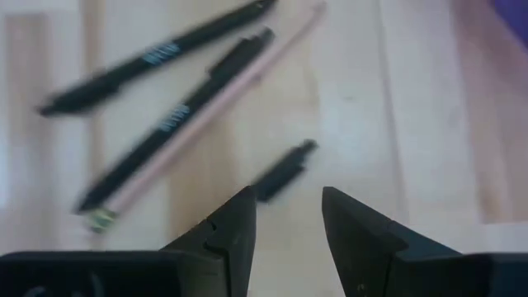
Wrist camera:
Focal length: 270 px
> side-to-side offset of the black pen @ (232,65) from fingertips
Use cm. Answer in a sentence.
To be in line with the black pen @ (232,65), the fingertips should slide 2.9 cm to the left.
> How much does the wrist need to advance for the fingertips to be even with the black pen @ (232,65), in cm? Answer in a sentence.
Counting only the direction the gripper points, the black pen @ (232,65) is ahead of the jaw tips by 6.0 cm.
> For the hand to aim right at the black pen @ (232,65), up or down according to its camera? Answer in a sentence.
From the wrist cam's viewpoint, getting the tool on the black pen @ (232,65) means going up.
